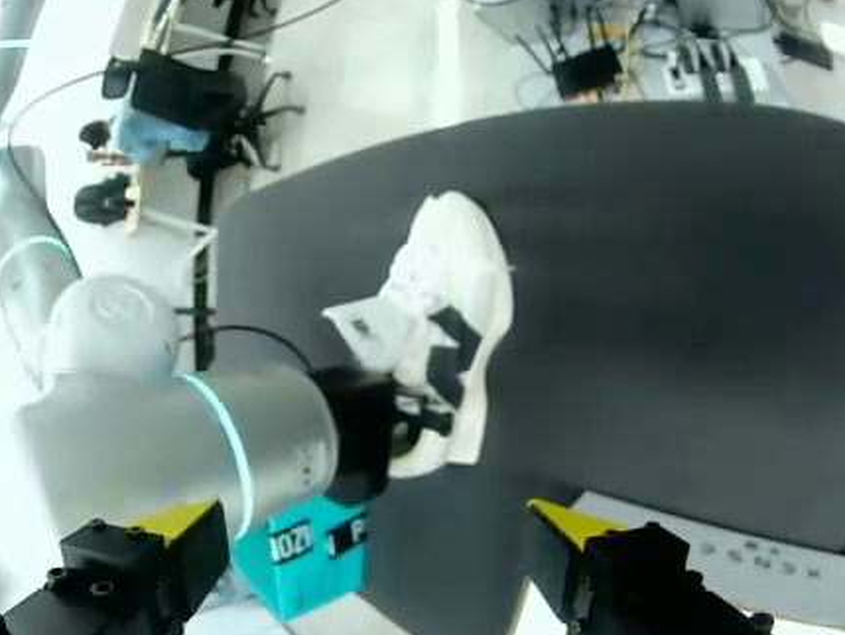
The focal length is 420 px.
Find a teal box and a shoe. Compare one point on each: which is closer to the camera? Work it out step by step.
Teal box: pixel (300, 561), depth ≈ 51.9 cm
Shoe: pixel (436, 324), depth ≈ 38.1 cm
Comparison: 38.1 < 51.9
Answer: shoe
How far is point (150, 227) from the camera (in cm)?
274.3
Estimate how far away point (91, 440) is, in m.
0.14
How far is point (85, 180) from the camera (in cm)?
232.4
